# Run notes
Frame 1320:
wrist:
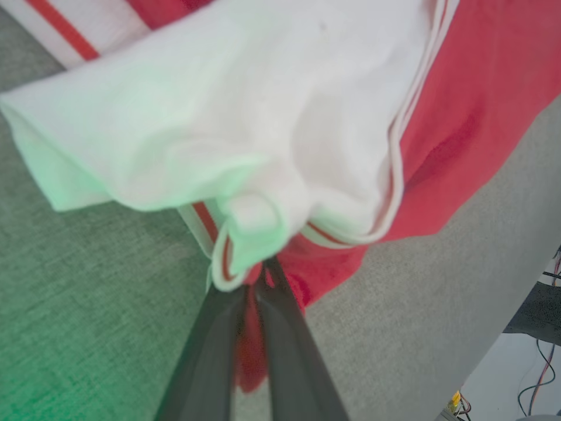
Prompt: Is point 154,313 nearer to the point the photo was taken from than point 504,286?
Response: Yes

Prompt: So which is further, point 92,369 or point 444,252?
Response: Point 444,252

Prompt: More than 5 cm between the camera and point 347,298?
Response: Yes

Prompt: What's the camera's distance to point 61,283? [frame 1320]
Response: 6.6 cm

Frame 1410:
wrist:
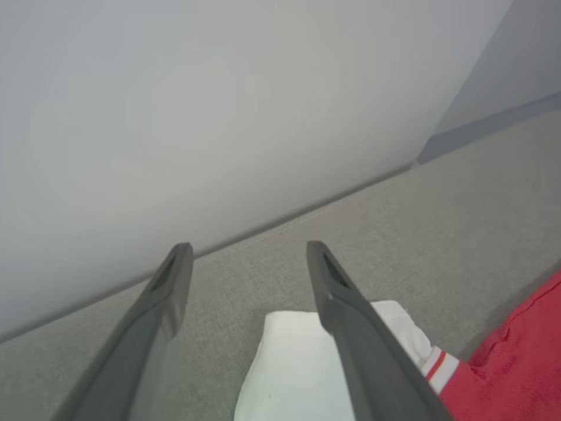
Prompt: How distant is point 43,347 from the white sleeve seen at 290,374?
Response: 19.7 cm

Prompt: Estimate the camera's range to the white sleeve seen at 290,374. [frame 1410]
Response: 21.3 cm

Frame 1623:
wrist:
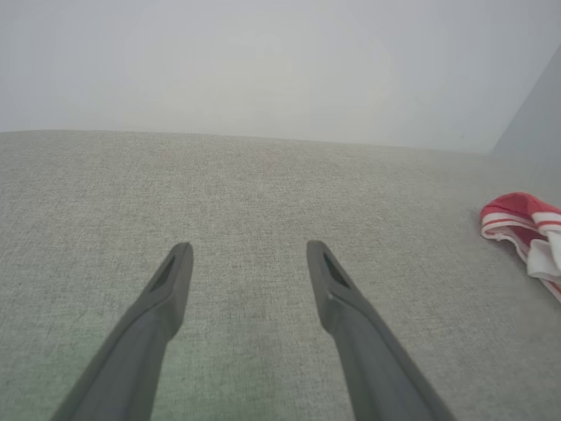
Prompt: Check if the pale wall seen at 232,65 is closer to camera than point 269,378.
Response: No

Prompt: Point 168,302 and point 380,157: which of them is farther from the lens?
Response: Point 380,157

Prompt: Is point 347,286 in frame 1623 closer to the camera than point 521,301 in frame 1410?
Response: Yes

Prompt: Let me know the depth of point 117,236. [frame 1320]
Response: 7.1 cm

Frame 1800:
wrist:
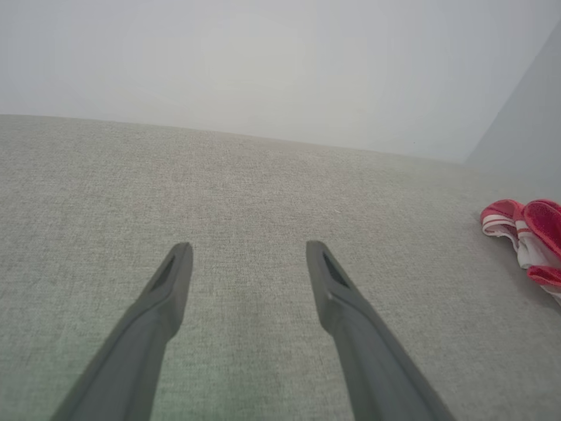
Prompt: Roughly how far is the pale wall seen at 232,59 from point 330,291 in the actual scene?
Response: 50.0 cm

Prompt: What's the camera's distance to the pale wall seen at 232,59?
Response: 48.0 cm

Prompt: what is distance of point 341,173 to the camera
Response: 31.9 cm

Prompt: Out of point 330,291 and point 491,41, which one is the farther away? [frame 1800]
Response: Point 491,41

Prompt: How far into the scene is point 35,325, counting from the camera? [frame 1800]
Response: 13.2 cm

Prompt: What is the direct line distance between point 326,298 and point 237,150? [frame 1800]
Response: 25.8 cm

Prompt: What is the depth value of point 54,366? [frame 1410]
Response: 20.2 cm

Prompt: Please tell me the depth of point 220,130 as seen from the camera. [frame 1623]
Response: 53.4 cm

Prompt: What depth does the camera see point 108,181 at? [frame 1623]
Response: 23.5 cm

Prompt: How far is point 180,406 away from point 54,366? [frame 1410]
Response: 10.5 cm

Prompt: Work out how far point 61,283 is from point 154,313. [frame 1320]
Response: 2.5 cm

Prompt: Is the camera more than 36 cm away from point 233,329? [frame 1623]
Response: No

